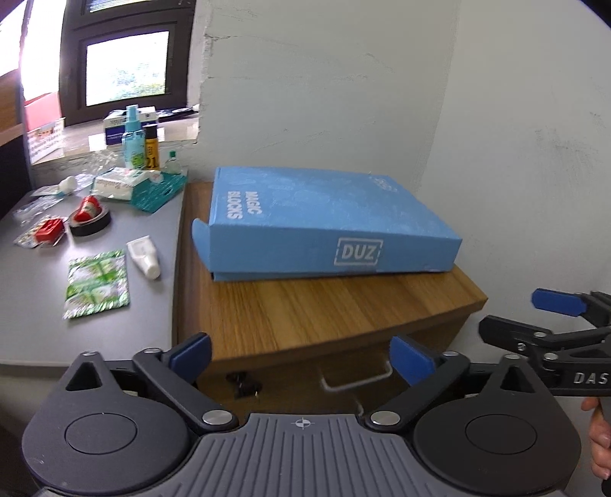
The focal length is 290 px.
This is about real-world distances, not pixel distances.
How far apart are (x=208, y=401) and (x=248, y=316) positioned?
21.5 centimetres

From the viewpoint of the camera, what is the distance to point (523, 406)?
53mm

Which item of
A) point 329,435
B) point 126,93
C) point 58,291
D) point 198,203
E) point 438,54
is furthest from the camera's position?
point 126,93

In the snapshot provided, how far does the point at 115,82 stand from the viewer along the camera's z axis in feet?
3.237

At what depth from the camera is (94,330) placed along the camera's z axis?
0.193m

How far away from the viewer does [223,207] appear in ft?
1.004

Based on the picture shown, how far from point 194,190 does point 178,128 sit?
27.9 cm

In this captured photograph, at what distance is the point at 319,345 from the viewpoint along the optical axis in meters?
0.267

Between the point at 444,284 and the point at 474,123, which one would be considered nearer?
the point at 444,284

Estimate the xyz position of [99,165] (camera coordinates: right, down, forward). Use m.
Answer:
(-0.430, -0.212, 0.463)

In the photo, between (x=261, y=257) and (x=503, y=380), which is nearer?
(x=503, y=380)

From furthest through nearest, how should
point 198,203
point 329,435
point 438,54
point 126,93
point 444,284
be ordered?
1. point 126,93
2. point 438,54
3. point 198,203
4. point 444,284
5. point 329,435

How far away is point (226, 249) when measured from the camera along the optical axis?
0.929ft

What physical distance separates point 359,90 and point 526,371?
63.6cm

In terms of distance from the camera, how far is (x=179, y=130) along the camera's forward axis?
61.9 centimetres

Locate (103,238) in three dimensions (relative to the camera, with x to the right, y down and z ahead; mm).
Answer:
(-252, -35, 297)

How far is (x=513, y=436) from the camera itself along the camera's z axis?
4.4 centimetres

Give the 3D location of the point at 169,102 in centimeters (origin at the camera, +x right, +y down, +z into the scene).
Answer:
(-65.8, -80.7, 113.0)

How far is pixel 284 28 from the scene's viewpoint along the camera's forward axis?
0.424 meters

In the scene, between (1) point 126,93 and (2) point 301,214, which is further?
(1) point 126,93

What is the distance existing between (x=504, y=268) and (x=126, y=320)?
644mm

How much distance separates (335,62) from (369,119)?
0.514 feet

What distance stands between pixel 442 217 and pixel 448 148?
18.2cm
